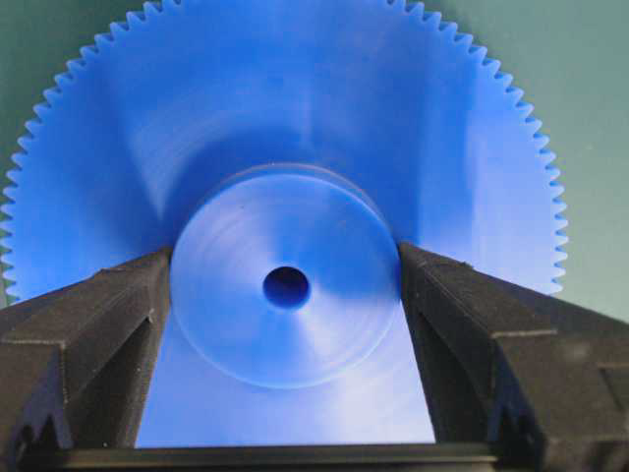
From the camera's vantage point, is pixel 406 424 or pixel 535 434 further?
pixel 406 424

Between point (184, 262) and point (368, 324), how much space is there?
52 mm

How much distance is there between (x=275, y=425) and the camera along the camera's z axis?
0.641ft

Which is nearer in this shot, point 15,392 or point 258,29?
point 15,392

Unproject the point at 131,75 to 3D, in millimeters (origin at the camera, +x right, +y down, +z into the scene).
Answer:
(-45, -41, 162)

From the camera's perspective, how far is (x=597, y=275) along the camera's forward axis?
203mm

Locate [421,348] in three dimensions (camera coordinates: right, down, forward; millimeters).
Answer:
(27, 27, 144)

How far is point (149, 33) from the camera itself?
15.9 centimetres

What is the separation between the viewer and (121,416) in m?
0.133

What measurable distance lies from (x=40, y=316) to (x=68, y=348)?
0.014 m

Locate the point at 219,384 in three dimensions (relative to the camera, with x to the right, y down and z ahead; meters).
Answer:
(-0.025, 0.046, 0.189)

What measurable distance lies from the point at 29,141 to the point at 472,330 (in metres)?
0.125

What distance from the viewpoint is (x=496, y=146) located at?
0.563 feet

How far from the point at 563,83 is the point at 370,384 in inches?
4.18

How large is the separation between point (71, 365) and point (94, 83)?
0.087m

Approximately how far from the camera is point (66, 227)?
0.174m

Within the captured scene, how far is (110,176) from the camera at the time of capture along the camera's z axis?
17.0 cm

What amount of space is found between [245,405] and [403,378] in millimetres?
49

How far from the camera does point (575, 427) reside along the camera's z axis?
0.077 meters

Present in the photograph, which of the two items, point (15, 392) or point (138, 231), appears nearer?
point (15, 392)

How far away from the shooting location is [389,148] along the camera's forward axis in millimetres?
170
